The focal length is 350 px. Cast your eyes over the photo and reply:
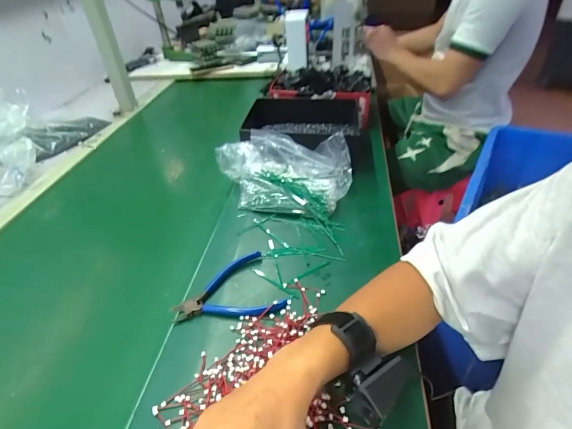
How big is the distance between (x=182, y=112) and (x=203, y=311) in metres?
0.858

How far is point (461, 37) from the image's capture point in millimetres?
986

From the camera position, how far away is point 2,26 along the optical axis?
3.286 feet

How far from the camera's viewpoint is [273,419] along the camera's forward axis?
252mm

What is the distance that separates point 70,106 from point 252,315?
114.9cm

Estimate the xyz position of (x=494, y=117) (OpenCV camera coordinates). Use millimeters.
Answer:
(655, -306, 1094)

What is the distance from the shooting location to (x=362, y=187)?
66.1 centimetres

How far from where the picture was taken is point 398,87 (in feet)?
6.939

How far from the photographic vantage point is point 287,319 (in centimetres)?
43.3

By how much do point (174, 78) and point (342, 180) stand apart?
39.32 inches

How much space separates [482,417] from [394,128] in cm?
119.4

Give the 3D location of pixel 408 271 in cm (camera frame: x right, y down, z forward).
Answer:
(13.4, 6.3, 38.2)

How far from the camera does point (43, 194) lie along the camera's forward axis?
0.760 m

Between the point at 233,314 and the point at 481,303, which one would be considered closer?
the point at 481,303

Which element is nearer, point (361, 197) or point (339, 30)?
point (361, 197)

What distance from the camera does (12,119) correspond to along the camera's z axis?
0.826m

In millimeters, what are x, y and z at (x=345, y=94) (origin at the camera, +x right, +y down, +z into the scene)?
(136, -273, 793)

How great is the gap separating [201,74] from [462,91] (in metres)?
0.903

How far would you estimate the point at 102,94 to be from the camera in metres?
1.265

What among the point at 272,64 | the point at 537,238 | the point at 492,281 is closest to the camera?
the point at 537,238

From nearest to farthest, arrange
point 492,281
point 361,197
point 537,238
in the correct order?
point 537,238 → point 492,281 → point 361,197

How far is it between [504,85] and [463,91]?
13.0 cm

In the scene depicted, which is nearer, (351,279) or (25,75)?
(351,279)
